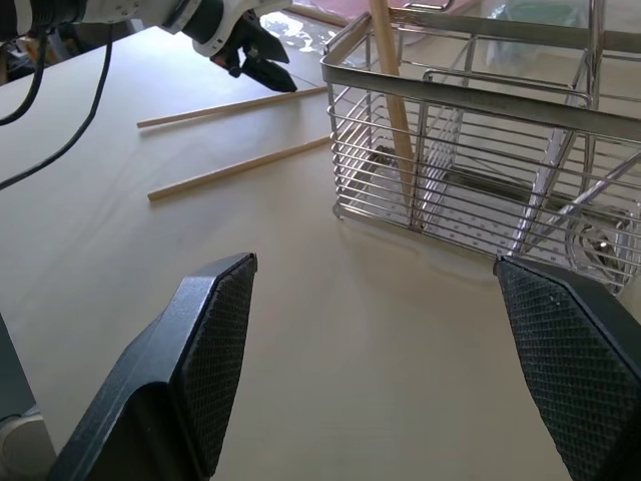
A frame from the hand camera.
camera-to-surface at <348, 252> distance: 321 mm
depth of the surface at <30, 373>: 277 mm
nearer the camera, the surface at <470, 32> or the surface at <90, 315>: the surface at <470, 32>
the surface at <59, 371> distance from lens: 276 mm
range the surface at <470, 32> to the surface at <30, 373>: 375 mm
line length the surface at <549, 384> to the surface at <90, 315>: 320 mm
depth at the surface at <549, 384>: 75 mm
